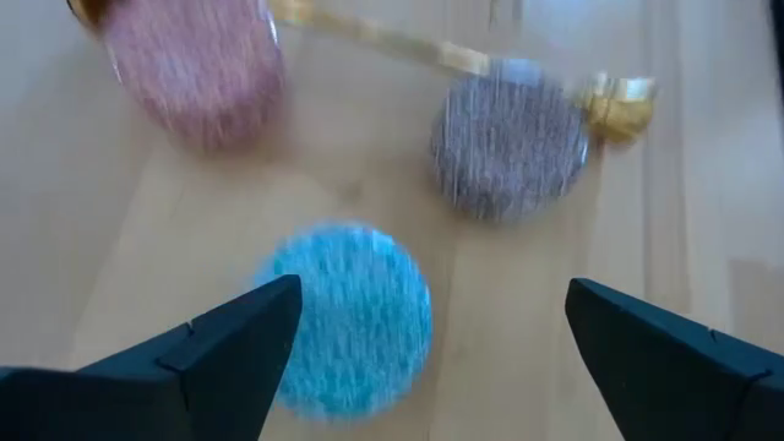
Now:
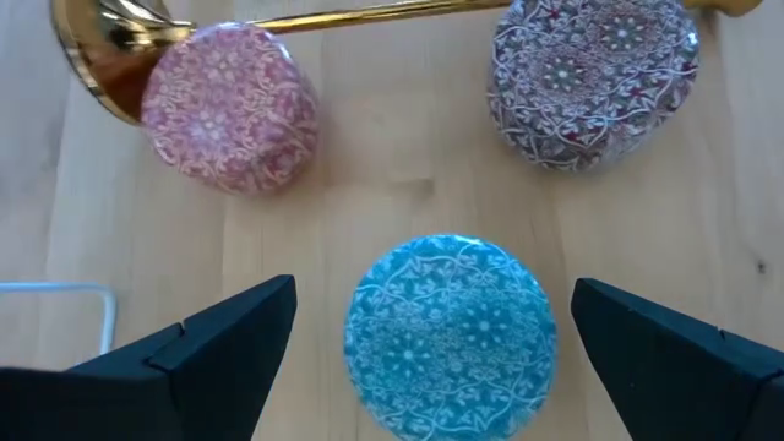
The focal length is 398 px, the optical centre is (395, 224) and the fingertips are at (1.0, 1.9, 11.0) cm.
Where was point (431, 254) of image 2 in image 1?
[351, 244]
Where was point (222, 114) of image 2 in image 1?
[195, 58]
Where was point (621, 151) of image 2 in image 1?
[517, 215]
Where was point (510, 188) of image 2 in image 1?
[425, 215]
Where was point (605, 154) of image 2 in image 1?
[505, 215]
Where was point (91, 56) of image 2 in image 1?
out of view
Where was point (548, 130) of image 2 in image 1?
[470, 179]
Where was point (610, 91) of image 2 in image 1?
[522, 168]
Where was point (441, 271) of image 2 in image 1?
[354, 260]
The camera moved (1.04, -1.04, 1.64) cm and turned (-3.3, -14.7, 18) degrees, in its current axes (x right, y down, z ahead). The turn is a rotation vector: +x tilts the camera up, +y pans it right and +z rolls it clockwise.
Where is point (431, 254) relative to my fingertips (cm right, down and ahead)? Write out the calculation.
In image 1: (351, 244)
Lens distortion: small
Without the rotation = (351, 244) rotated by (3.3, 14.7, -18) degrees = (457, 218)
Disparity in y = 218 - 254 = -36 px
Pixels from centre = 218 - 224 = -6 px
Depth = (focal length * move down - pixels from centre * move ahead) / disparity = (398 * (-1.04) - (-6) * 1.64) / (-36) = (-413.92 - (-9.84)) / (-36) = -404.08 / (-36) = 11.2 cm
Right of the camera = (x - centre x) * depth / focal length = (431 - 395) * 11.2 / 398 = 1.0 cm
Down from the camera = (y - centre y) * depth / focal length = (254 - 224) * 11.2 / 398 = 0.8 cm
From the fingertips = (right, down, depth) - fingertips = (1.0, 0.8, 11.2) - (1.0, 1.9, 11.0) = (0.0, -1.1, 0.2) cm
Between the fingers? maybe
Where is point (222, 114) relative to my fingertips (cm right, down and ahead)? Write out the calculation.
In image 1: (195, 58)
Lens distortion: small
Without the rotation = (195, 58) rotated by (3.3, 14.7, -18) degrees = (266, 99)
Disparity in x = 266 - 222 = 44 px
Pixels from centre = 266 - 395 = -129 px
Depth = (focal length * move right - pixels from centre * move ahead) / disparity = (398 * 1.04 - (-129) * 1.64) / 44 = (413.92 - (-211.56)) / 44 = 625.48 / 44 = 14.2 cm
Right of the camera = (x - centre x) * depth / focal length = (222 - 395) * 14.2 / 398 = -6.2 cm
Down from the camera = (y - centre y) * depth / focal length = (114 - 224) * 14.2 / 398 = -3.9 cm
From the fingertips = (right, down, depth) - fingertips = (-6.2, -3.9, 14.2) - (1.0, 1.9, 11.0) = (-7.2, -5.8, 3.2) cm
Between the fingers? no
